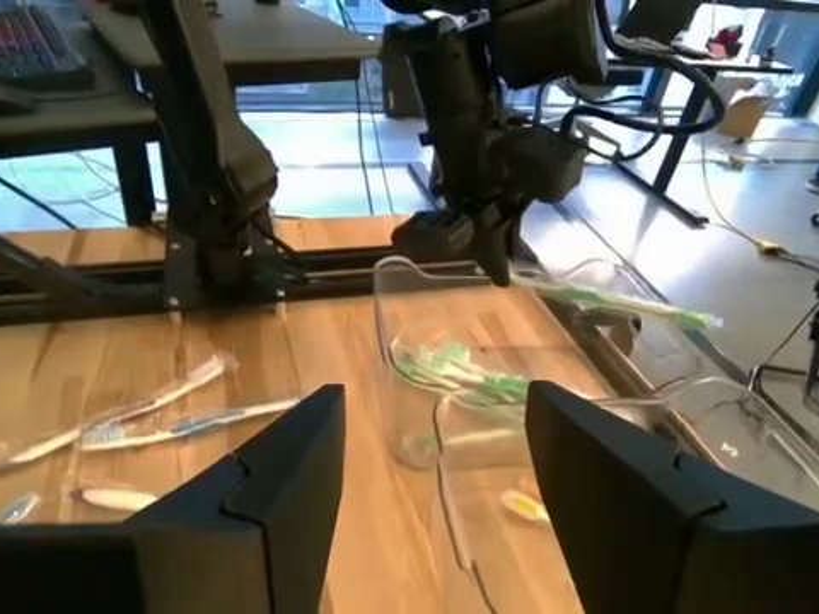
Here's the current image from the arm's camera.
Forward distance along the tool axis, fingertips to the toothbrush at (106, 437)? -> The toothbrush at (106, 437): 27.5 centimetres.
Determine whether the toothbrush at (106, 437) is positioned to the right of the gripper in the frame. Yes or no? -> no
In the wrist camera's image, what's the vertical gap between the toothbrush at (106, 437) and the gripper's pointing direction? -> Move 19.5 centimetres down.
